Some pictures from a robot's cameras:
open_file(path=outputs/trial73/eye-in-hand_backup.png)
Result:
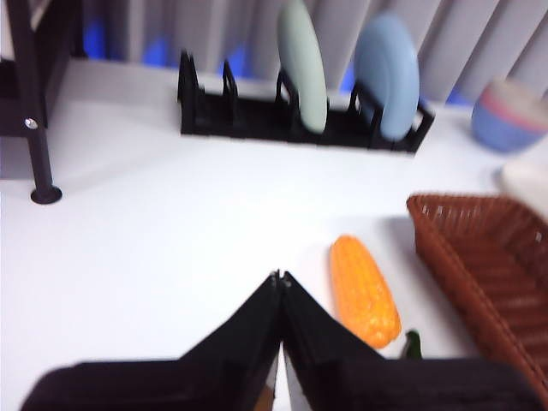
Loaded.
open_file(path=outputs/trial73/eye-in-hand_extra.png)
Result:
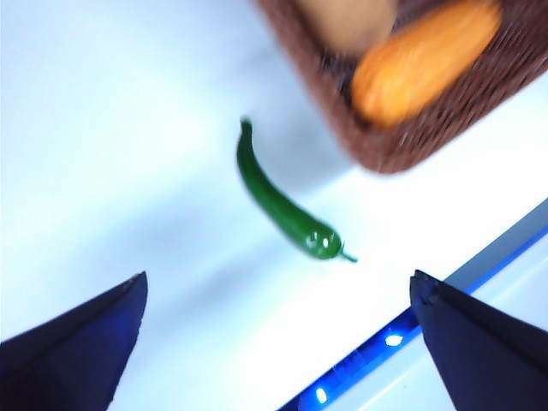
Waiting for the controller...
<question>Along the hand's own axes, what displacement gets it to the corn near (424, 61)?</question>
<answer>9.8 centimeters right; 7.1 centimeters up; 16.9 centimeters forward</answer>
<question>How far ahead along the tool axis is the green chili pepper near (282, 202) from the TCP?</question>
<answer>Approx. 19.8 centimeters</answer>
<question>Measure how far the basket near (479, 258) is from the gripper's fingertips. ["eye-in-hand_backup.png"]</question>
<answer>Approx. 42.7 centimeters</answer>
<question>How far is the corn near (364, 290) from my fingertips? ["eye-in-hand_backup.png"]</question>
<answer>Approx. 23.7 centimeters</answer>
